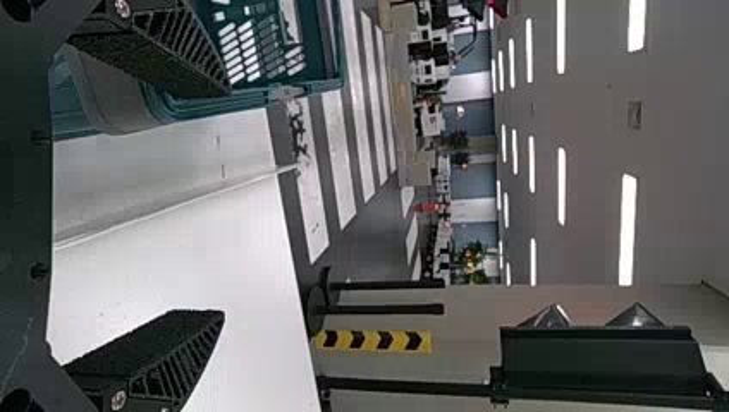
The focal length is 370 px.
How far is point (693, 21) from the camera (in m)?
2.600
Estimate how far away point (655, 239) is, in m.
3.225
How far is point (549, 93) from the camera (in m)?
6.428
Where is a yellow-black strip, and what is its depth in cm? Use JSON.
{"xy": [353, 340], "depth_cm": 248.3}
